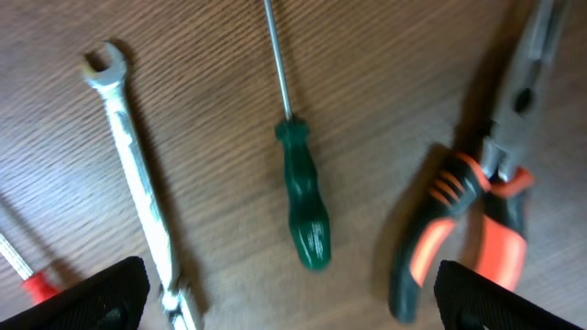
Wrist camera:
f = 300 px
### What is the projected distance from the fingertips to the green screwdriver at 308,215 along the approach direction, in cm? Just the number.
4.1

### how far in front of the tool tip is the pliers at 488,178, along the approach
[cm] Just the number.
5.2

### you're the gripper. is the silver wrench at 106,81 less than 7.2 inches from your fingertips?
yep

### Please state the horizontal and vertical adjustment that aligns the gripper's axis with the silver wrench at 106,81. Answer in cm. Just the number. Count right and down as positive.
-8.1, -5.0

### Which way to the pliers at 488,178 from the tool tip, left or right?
right

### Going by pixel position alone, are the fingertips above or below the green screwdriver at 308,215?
below

